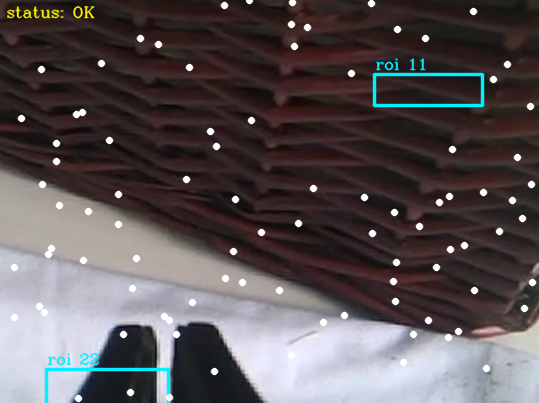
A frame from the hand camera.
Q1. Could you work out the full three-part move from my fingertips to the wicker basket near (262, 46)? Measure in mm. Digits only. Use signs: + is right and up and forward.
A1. (24, 32, 87)

